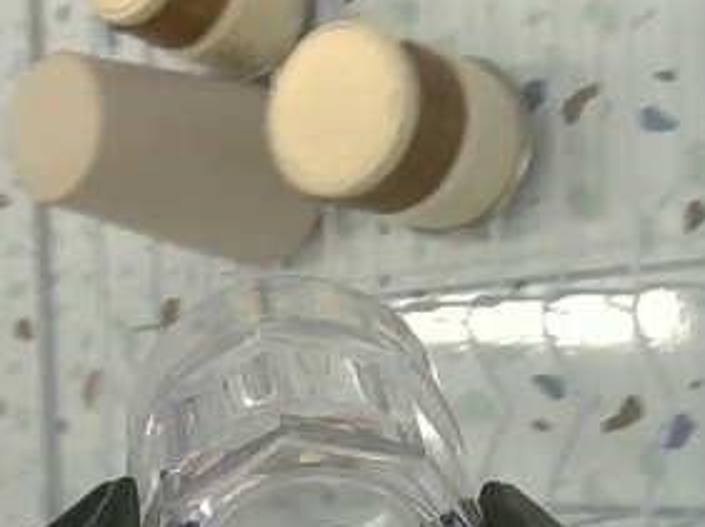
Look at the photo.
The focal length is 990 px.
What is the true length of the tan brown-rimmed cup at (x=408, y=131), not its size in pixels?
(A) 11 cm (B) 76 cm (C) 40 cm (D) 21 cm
A

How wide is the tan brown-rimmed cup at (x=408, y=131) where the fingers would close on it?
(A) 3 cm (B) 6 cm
B

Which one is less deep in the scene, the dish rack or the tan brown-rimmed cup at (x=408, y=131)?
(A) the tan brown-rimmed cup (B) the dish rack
A

